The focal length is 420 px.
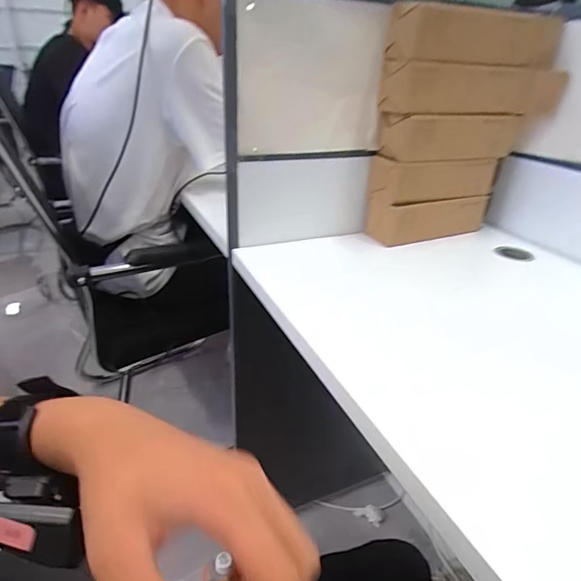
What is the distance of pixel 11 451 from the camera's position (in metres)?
0.237

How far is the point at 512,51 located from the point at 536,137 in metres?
0.141

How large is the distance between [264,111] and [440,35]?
0.315 meters

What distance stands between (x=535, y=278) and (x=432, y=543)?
76.4 centimetres

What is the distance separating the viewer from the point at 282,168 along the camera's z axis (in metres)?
0.654

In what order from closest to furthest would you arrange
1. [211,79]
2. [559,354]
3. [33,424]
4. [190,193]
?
[33,424]
[559,354]
[211,79]
[190,193]

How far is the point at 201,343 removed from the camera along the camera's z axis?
1686mm

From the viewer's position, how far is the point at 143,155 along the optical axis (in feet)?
3.079

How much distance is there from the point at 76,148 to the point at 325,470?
1.139m

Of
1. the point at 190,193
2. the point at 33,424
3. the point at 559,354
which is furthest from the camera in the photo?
the point at 190,193

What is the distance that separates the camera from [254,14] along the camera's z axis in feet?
1.758

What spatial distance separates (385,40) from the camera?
0.593m

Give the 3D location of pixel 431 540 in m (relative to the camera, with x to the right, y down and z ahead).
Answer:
(0.356, 0.630, 1.057)

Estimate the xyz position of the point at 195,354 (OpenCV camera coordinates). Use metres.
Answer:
(-0.390, 0.264, 1.716)

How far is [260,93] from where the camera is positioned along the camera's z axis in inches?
27.96

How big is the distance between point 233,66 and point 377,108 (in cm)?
24.0

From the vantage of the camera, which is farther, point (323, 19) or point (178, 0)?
point (178, 0)

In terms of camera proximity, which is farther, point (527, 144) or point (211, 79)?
point (211, 79)

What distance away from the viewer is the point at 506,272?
68.7 cm

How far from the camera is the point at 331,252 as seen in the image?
0.701m

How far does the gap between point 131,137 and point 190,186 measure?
0.162 metres

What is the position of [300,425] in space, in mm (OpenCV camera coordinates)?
(32, 431, 1335)

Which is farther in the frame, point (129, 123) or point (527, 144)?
point (129, 123)
